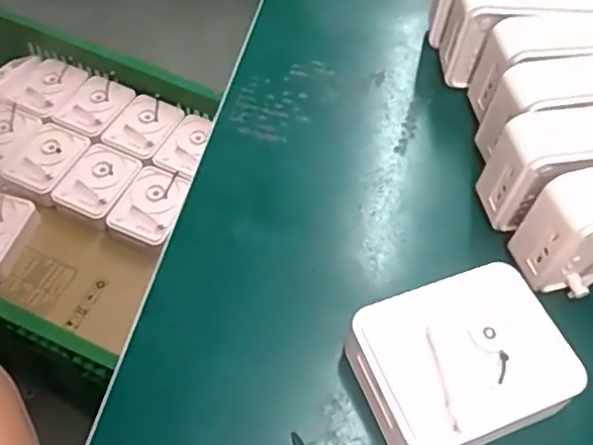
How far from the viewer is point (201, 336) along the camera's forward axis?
1.428ft

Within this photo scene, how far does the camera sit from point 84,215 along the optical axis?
3.093ft

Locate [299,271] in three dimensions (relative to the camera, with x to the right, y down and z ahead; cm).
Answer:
(0.2, 3.5, 46.0)

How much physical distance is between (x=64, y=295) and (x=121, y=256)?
0.318 ft

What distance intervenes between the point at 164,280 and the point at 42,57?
0.795 meters

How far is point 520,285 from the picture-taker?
0.422m

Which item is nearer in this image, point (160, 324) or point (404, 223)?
point (160, 324)

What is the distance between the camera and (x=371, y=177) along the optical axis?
51.5 cm

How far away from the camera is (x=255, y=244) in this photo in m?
0.471

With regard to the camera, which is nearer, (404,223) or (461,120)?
(404,223)

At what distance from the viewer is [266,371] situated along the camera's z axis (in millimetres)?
421

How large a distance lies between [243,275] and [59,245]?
57.2 cm

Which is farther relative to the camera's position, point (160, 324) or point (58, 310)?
point (58, 310)

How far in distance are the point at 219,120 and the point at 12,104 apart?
641 mm

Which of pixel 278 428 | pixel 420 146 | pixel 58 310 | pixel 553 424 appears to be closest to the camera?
pixel 278 428

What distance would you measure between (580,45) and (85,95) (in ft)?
2.695

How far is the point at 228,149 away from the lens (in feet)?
1.720

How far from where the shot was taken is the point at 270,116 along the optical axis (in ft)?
1.804

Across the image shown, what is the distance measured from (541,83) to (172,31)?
1.766 m

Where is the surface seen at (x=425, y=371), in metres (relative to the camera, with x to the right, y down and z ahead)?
(0.078, 0.090, 0.379)

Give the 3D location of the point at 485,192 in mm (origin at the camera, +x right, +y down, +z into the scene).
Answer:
(148, -25, 482)

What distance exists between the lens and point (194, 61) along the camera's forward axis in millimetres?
2085

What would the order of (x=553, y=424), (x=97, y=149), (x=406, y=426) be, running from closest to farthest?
(x=406, y=426), (x=553, y=424), (x=97, y=149)
